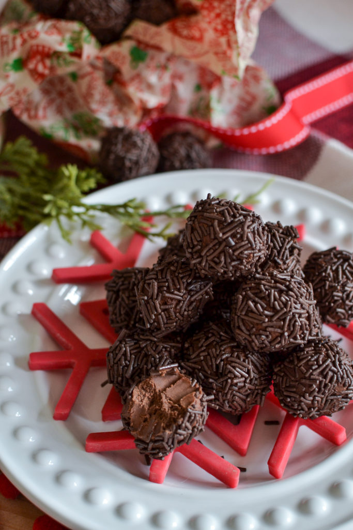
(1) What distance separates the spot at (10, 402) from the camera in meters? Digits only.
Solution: 0.279
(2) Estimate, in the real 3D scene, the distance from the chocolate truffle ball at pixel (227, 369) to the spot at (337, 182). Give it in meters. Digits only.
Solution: 0.148
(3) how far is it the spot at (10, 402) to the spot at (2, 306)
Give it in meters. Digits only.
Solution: 0.046
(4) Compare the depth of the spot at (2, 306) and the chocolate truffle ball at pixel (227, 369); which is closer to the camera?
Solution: chocolate truffle ball at pixel (227, 369)
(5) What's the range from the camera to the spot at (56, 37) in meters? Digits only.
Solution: 0.356
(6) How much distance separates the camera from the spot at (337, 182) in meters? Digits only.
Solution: 0.376
